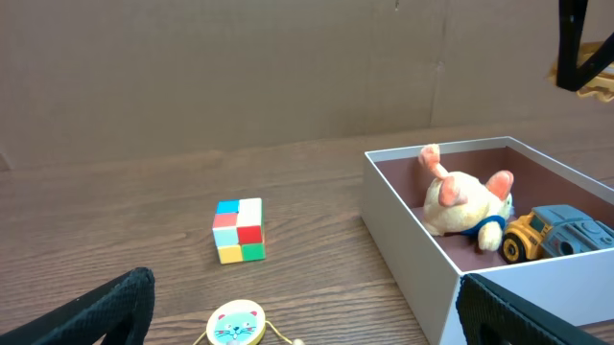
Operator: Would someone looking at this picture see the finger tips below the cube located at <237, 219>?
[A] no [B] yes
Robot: B
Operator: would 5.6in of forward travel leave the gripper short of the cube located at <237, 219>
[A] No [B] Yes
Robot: B
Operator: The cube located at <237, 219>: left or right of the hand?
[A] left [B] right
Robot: A
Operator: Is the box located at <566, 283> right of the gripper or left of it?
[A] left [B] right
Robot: B
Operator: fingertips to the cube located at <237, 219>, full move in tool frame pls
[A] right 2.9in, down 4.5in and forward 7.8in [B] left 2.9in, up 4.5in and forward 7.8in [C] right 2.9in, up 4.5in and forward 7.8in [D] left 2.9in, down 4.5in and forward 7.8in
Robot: D
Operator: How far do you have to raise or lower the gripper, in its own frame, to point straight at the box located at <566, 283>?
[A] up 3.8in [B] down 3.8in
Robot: B
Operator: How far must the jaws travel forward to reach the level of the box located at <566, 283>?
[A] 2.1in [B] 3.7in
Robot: B
